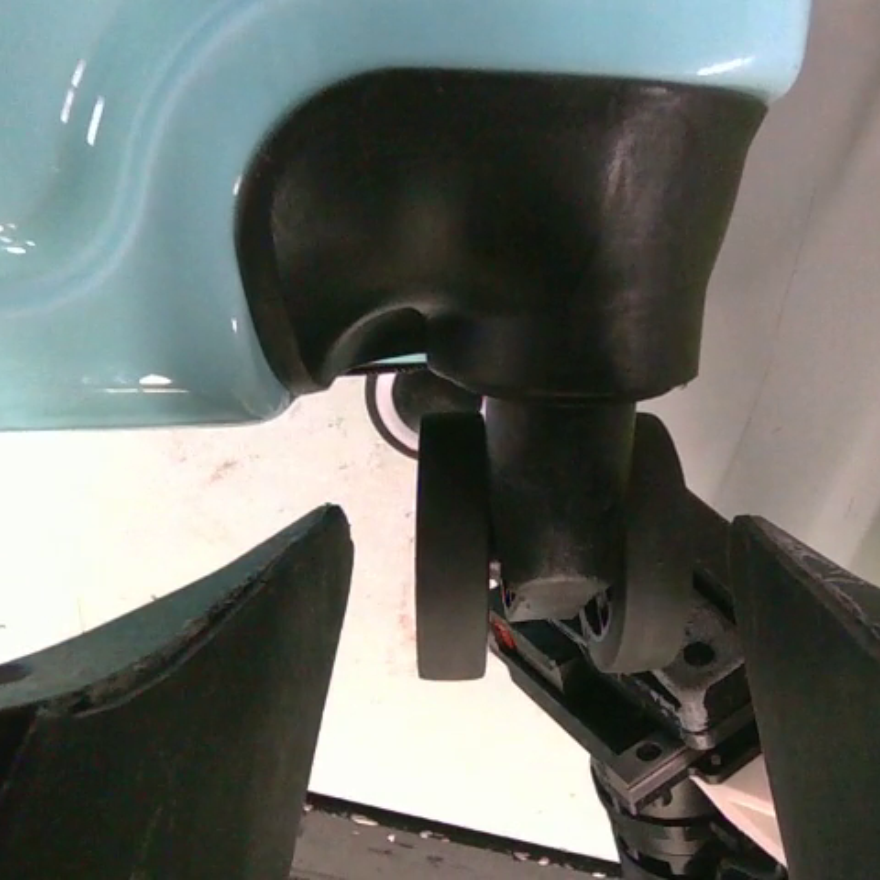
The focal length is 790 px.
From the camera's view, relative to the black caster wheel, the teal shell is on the left.
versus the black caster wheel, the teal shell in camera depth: closer
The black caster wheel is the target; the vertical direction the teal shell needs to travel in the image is down.
